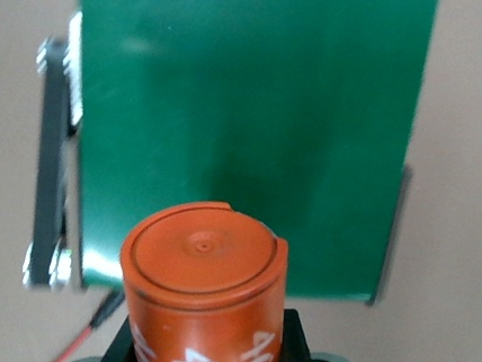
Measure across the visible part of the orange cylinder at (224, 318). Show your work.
True size ≈ 4.0 cm
Endpoints: (130, 318), (282, 318)
Apparent size = 282 - 130 = 152 px
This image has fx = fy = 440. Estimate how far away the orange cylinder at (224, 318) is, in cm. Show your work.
Distance = focal length × true size / apparent size = 440 × 4.0 / 152 = 11.6 cm
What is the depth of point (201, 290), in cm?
10.2
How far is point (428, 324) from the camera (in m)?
0.315
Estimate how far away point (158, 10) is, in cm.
17.7
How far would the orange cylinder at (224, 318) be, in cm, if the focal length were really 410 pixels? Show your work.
Distance = focal length × true size / apparent size = 410 × 4.0 / 152 = 10.8 cm
